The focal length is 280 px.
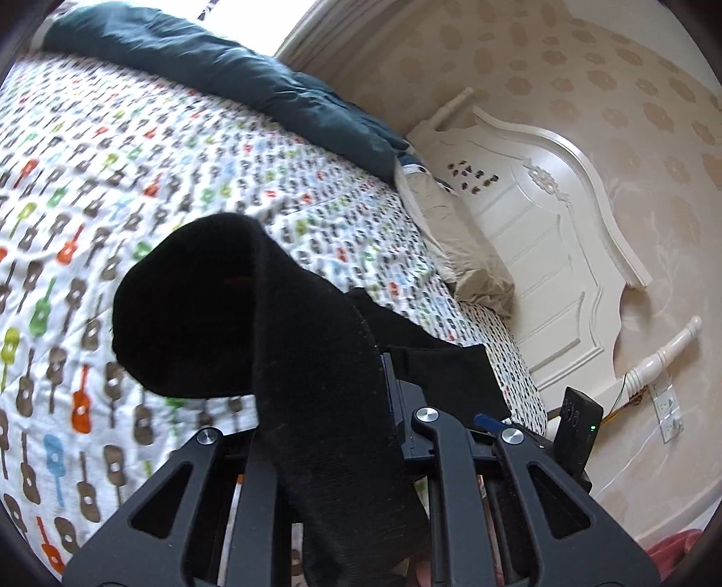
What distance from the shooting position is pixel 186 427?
14.8cm

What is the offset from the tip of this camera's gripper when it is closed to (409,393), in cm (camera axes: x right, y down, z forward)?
(1.8, 0.3, -3.2)

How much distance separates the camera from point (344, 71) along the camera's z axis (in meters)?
1.16

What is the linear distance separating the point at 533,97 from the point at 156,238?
1560mm

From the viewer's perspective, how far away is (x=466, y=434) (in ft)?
0.24

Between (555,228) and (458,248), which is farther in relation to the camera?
(555,228)

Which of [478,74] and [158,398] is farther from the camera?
[478,74]

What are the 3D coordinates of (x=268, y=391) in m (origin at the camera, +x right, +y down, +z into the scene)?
(-0.025, 0.026, 0.068)

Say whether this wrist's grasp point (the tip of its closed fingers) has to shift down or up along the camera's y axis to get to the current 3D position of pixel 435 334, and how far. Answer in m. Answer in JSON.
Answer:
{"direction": "down", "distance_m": 0.041}

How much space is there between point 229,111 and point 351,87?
116.1 cm

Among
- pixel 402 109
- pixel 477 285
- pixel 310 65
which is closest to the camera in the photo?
pixel 477 285

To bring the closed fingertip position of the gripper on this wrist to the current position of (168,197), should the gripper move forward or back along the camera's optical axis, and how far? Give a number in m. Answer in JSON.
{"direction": "forward", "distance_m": 0.110}

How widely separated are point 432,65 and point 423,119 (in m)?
0.36

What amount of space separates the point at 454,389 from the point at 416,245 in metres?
0.42

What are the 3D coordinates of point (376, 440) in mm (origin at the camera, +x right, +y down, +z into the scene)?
(4, 40, 67)

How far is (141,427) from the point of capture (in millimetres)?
123

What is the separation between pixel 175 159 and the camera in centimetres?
27.3

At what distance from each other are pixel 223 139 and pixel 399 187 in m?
0.59

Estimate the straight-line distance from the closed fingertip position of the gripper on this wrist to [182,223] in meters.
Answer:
0.24

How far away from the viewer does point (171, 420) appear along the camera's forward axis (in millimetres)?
143

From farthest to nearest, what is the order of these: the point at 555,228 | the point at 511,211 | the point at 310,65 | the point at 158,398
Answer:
1. the point at 310,65
2. the point at 511,211
3. the point at 555,228
4. the point at 158,398

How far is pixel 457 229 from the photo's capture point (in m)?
0.71

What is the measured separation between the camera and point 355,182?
673mm

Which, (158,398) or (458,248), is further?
(458,248)

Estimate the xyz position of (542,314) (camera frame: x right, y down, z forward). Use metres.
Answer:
(0.587, 0.070, 0.759)

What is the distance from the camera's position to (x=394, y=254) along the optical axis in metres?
0.56

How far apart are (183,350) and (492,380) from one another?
1.561ft
